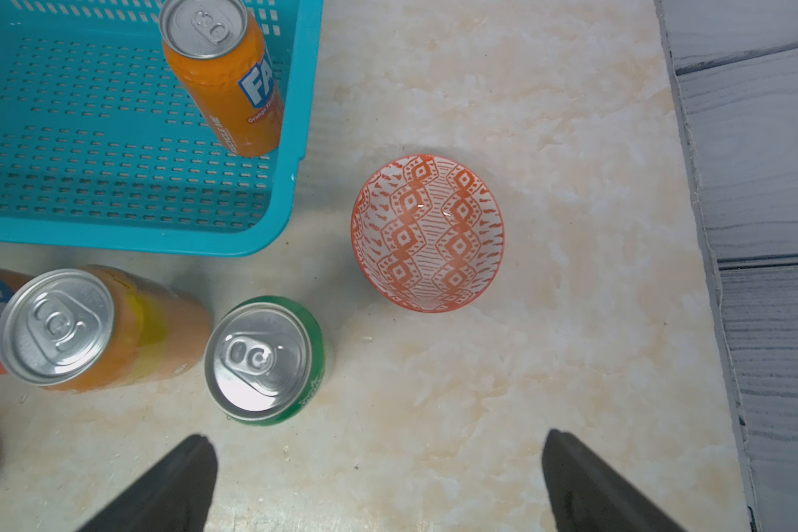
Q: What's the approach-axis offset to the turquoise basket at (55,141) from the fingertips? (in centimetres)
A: Around 25.1 centimetres to go.
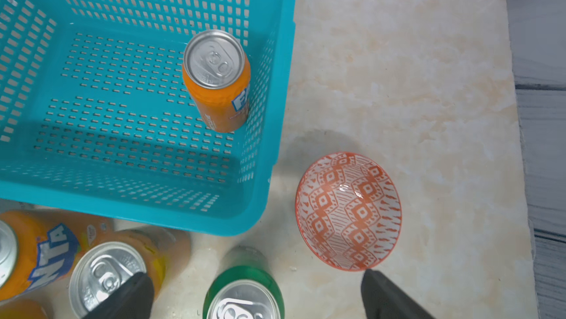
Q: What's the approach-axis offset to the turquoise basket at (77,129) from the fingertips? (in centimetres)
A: Around 20.7 centimetres to go.
